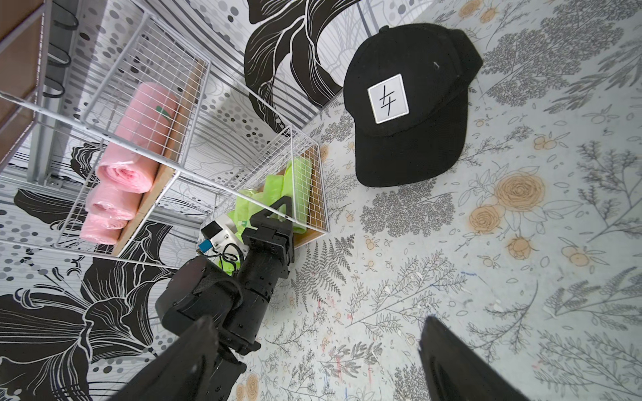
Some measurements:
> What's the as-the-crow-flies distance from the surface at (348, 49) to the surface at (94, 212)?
About 49.9cm
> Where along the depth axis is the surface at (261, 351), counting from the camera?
About 42.2cm
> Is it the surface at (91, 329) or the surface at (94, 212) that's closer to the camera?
The surface at (94, 212)
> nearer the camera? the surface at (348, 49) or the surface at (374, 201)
The surface at (374, 201)
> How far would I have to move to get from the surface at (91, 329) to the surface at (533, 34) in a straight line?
About 102.1cm
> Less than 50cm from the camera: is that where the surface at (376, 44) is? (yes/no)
Yes
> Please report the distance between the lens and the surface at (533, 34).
About 27.3cm
